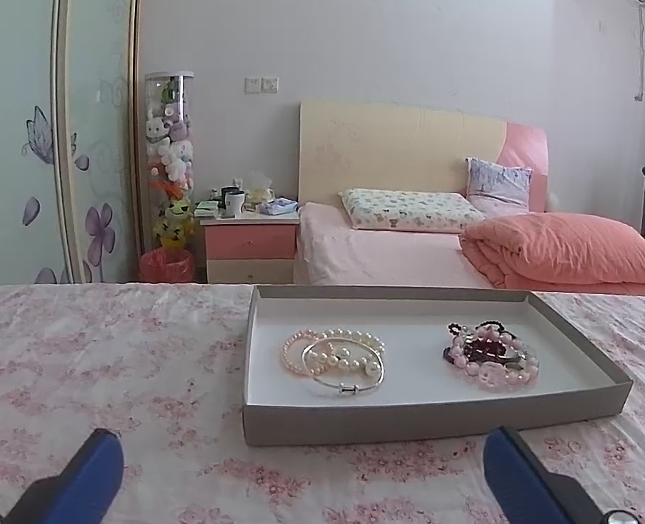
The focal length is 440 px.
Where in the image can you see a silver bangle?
(339, 357)

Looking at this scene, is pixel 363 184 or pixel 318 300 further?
pixel 363 184

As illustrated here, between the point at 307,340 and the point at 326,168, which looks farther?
the point at 326,168

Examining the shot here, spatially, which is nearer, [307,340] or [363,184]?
[307,340]

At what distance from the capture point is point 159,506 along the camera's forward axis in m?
0.214

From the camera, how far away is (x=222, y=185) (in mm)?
2307

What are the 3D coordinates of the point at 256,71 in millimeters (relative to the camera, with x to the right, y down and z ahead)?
(-333, -1014, 2146)

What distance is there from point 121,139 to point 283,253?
0.998 meters

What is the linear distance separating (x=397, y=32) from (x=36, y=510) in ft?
8.244

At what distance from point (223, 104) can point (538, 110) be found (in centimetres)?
184.7

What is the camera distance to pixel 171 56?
2.056m

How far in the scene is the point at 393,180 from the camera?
2.326 metres

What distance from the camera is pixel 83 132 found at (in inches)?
59.82

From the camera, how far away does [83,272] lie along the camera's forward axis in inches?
61.16

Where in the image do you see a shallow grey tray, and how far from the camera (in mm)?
[421, 421], 276 mm

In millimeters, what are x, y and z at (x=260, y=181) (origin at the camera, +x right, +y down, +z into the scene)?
(-317, -419, 2237)

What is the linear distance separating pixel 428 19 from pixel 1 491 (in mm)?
2589

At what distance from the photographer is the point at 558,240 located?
127.5 cm

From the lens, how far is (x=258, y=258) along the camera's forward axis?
2.086 meters
